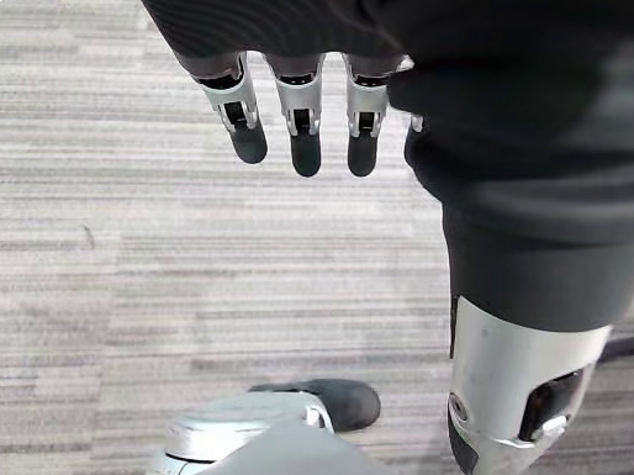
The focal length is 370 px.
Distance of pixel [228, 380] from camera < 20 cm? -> No.
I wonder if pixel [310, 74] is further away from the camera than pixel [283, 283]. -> No.
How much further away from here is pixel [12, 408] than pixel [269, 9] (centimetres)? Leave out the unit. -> 42.2
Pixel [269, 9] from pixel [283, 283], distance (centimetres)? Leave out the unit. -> 50.1
